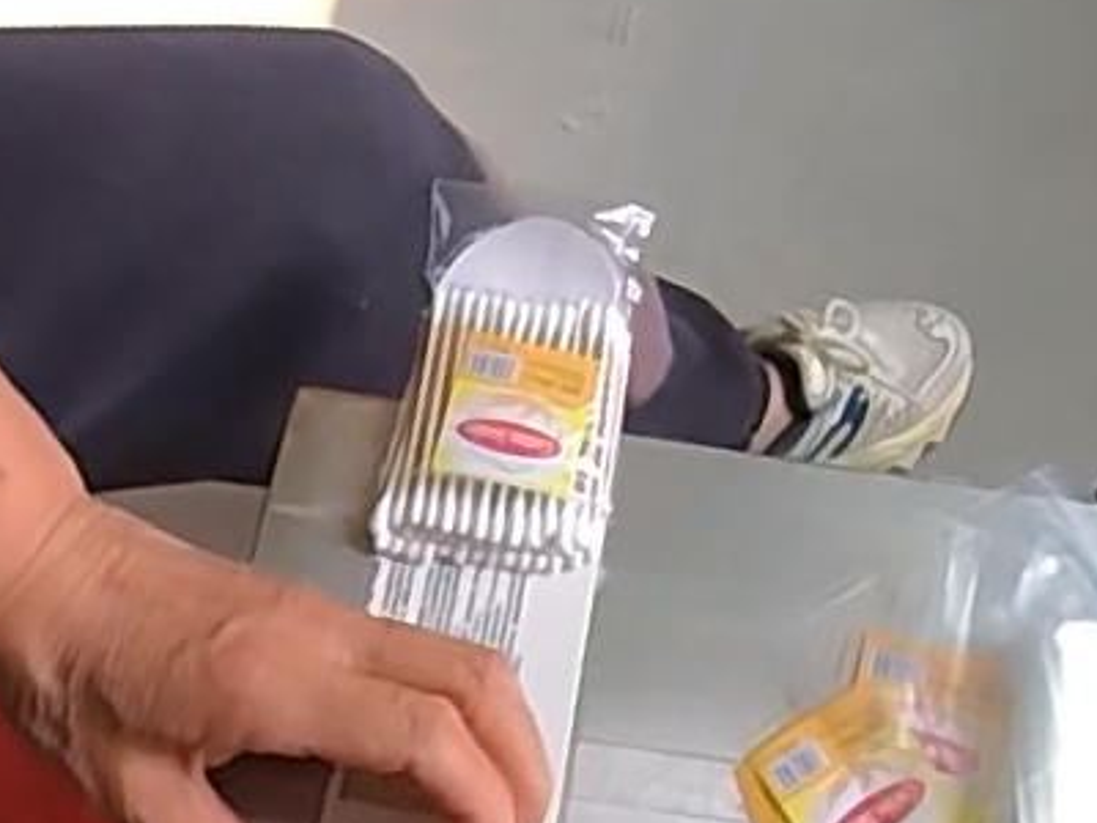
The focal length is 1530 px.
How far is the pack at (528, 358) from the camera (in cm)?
43.8
